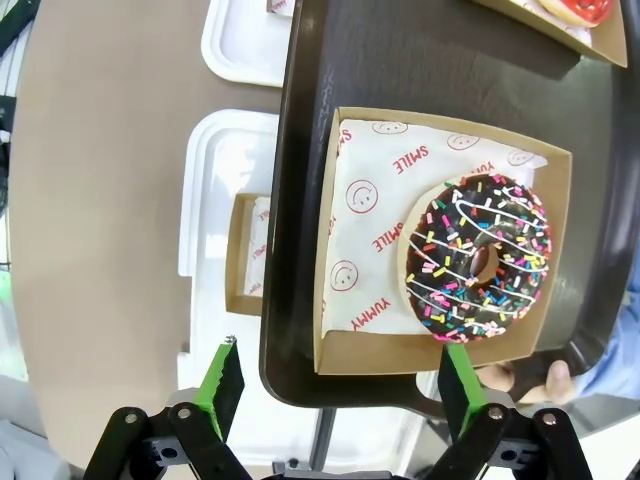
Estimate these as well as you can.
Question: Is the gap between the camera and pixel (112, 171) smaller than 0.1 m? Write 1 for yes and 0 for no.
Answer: 0

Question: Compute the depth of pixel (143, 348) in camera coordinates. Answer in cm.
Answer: roughly 41.2 cm

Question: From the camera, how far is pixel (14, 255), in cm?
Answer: roughly 35.4 cm

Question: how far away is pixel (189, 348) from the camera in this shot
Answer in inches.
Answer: roughly 16.6 in

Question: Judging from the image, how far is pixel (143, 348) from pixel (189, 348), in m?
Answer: roughly 0.062 m

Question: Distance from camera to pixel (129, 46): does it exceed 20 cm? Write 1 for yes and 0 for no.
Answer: 1

